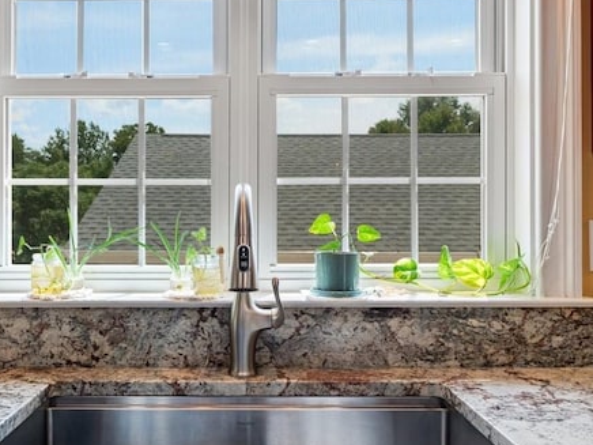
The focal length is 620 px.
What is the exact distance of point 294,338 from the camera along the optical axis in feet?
4.62

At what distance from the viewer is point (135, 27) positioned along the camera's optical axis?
1.59m

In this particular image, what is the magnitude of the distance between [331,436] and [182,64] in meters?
0.97

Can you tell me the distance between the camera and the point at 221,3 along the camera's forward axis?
62.8 inches

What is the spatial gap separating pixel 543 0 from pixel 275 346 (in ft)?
3.30

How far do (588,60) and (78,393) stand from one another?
1.36 metres

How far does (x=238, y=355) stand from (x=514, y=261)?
68cm

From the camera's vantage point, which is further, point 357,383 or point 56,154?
point 56,154

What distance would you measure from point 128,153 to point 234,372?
0.64 m

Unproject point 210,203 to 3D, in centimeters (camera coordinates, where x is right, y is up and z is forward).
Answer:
(-22, 5, 159)

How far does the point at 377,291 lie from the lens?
1513 mm

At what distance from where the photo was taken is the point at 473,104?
5.42 ft

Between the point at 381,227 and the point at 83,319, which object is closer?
the point at 83,319

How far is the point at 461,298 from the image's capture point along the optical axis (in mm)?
1488

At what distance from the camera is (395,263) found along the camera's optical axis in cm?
163

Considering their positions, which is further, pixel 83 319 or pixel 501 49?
pixel 501 49

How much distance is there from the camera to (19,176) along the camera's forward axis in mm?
1580

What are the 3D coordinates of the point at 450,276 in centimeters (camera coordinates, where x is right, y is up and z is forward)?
(37, -13, 154)

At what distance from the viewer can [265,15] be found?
63.1 inches

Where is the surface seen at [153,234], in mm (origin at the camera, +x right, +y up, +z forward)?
(-370, -32, 1587)

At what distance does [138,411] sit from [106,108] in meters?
0.77
